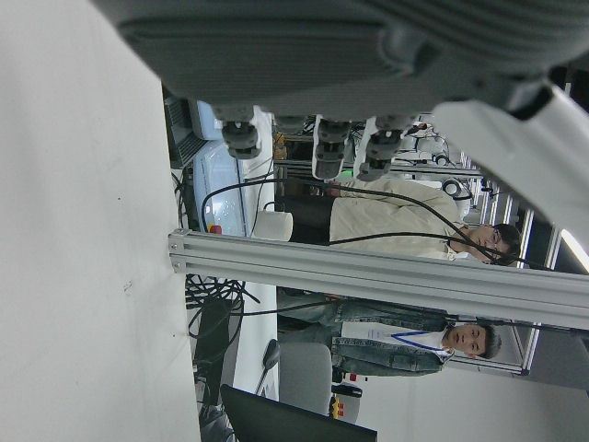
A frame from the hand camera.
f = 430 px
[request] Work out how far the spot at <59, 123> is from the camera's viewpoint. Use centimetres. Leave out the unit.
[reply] 35.7
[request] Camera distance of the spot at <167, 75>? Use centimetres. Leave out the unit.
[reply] 9.0
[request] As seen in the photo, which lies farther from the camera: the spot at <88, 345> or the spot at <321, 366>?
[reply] spot at <321, 366>
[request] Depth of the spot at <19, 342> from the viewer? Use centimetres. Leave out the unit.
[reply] 33.5
